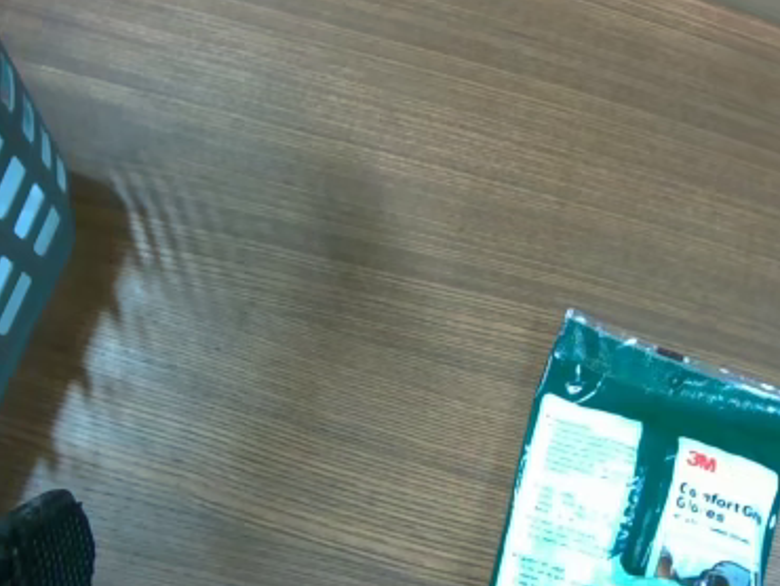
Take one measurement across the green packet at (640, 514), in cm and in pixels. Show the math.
Real span ≈ 13.1 cm
Opposite edges: (516, 484), (768, 545)
Apparent span = sqrt((768 - 516)^2 + (545 - 484)^2) = 259 px
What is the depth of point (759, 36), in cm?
44.2
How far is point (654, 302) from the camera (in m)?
0.379
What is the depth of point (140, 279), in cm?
34.4
